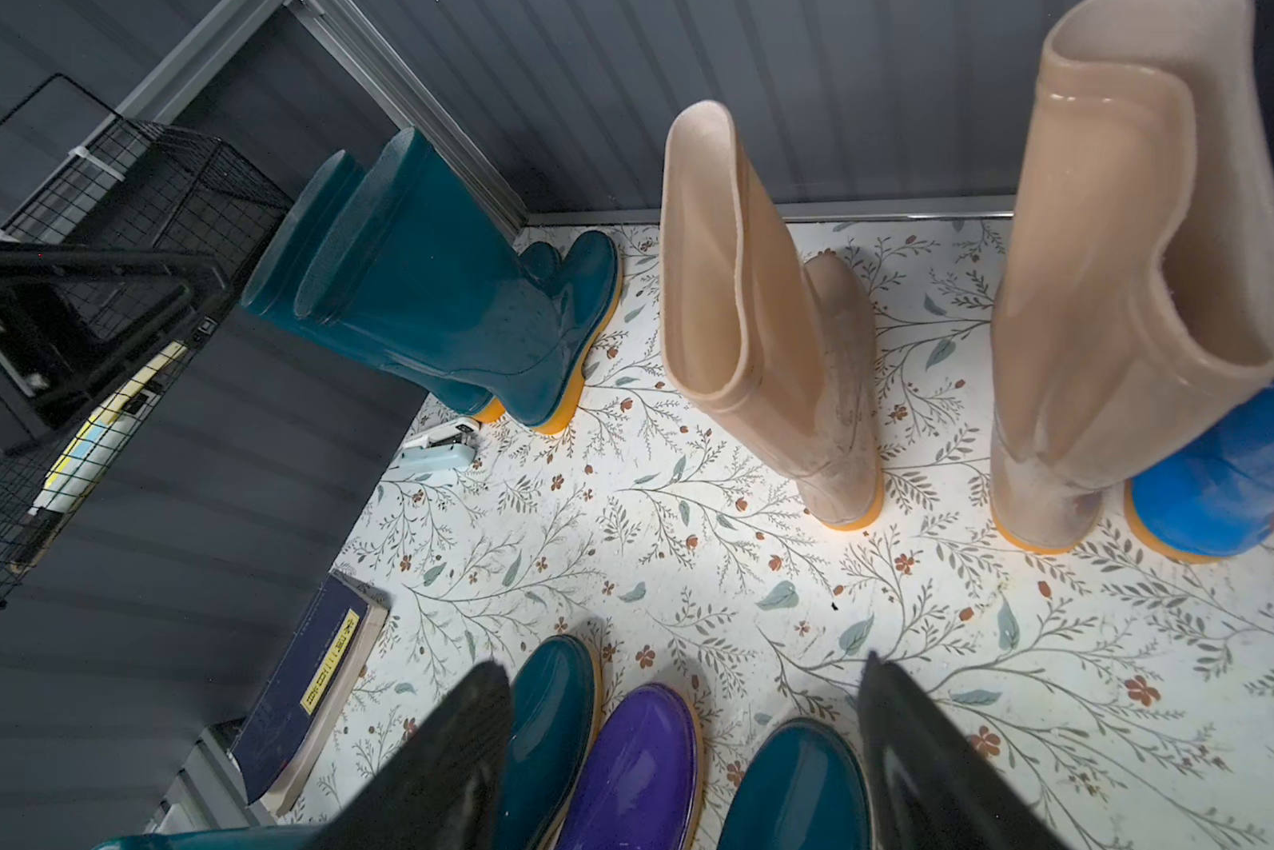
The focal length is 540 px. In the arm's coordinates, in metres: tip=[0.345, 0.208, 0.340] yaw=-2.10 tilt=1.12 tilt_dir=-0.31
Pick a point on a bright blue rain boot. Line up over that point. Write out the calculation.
Bright blue rain boot: at (420, 280)
Spot straight below the gripper: (907, 761)
Gap right in the picture ≈ -0.283 m
Gap up in the picture ≈ 0.296 m
Picture right, in the arm's axes = (cos(yaw), sin(yaw)) = (cos(-2.10), sin(-2.10)) = (-0.505, -0.863)
Picture up, in the arm's axes = (-sin(yaw), cos(yaw)) = (0.863, -0.505)
Move = gap right × picture right + gap up × picture up = -0.283 × (-0.505, -0.863) + 0.296 × (0.863, -0.505) = (0.398, 0.095) m
New position = tip + move = (0.345, 0.208) + (0.398, 0.095) = (0.743, 0.303) m
Length of the move = √(0.398² + 0.095²) = 0.409 m
Lined up to begin with (within 0.02 m)? 0.409 ≥ 0.02, so no
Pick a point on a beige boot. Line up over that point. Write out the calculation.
Beige boot: at (766, 320)
Spot straight below the gripper: (907, 761)
Gap right in the picture ≈ 0.002 m
Gap up in the picture ≈ 0.133 m
Picture right, in the arm's axes = (cos(yaw), sin(yaw)) = (cos(-2.10), sin(-2.10)) = (-0.505, -0.863)
Picture up, in the arm's axes = (-sin(yaw), cos(yaw)) = (0.863, -0.505)
Move = gap right × picture right + gap up × picture up = 0.002 × (-0.505, -0.863) + 0.133 × (0.863, -0.505) = (0.114, -0.069) m
New position = tip + move = (0.345, 0.208) + (0.114, -0.069) = (0.459, 0.139) m
Length of the move = √(0.114² + (-0.069)²) = 0.133 m
Lined up to begin with (within 0.02 m)? 0.133 ≥ 0.02, so no
